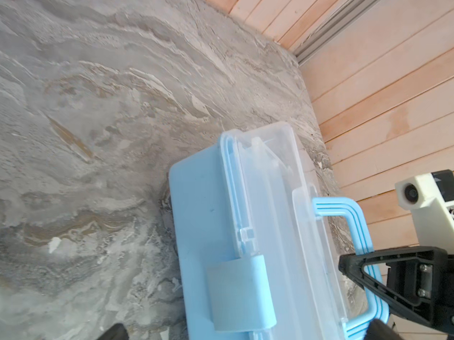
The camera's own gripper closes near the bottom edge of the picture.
State the lateral offset of the blue handle at pixel (328,206) with respect to the gripper tips. (Unit: millimetres) Tell me briefly. 85 millimetres right, more or less.
Distance from the jaw tips to the blue handle at pixel (328,206) along the approach axis (millimetres)? Tell me briefly. Approx. 150 millimetres.
